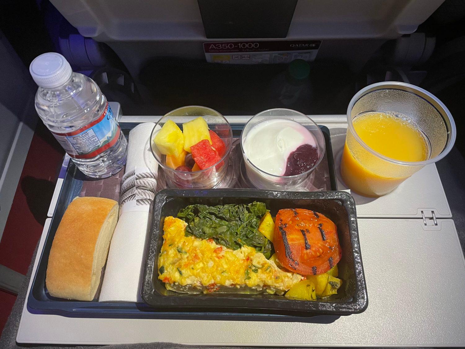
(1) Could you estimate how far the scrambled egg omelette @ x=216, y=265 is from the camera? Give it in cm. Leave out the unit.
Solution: 29.5
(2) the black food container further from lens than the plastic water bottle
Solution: No
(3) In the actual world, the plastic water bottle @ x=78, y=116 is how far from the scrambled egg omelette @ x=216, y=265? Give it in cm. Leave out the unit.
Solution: 16.5
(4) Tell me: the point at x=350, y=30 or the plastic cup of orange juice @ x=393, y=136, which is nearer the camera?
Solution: plastic cup of orange juice @ x=393, y=136
